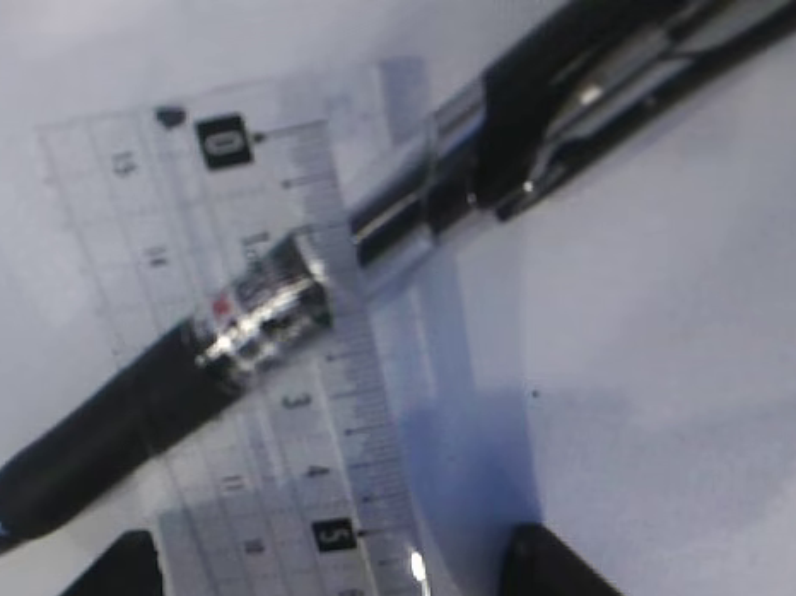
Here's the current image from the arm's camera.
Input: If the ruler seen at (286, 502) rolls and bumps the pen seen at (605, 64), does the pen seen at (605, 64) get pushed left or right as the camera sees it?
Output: right
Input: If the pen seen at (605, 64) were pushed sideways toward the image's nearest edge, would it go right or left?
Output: right
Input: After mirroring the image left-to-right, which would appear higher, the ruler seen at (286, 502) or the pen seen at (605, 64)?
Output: the pen
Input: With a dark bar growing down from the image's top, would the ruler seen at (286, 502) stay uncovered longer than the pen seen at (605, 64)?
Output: yes
